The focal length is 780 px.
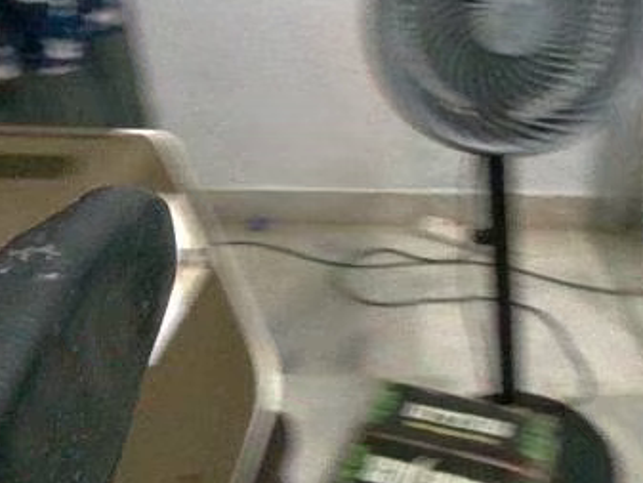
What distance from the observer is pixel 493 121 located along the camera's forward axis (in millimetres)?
732

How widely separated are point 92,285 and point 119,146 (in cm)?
37.9

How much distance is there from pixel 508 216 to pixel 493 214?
0.019 meters

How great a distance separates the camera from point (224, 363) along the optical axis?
0.488 meters

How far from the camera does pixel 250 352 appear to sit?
525mm

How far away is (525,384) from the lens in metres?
1.221

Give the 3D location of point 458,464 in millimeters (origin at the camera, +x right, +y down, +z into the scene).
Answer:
(163, 264, 932)

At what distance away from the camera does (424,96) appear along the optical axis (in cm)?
72.8

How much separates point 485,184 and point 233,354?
479mm

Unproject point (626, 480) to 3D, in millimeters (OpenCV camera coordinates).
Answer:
(417, 325, 1059)

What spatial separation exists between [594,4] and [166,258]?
0.688m

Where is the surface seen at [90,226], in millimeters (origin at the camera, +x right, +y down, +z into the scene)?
(-24, -2, 83)

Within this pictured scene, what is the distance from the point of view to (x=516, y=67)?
71.6 centimetres

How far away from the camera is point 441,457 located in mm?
944

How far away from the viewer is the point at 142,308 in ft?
0.301

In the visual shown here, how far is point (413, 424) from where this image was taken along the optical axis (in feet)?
3.243
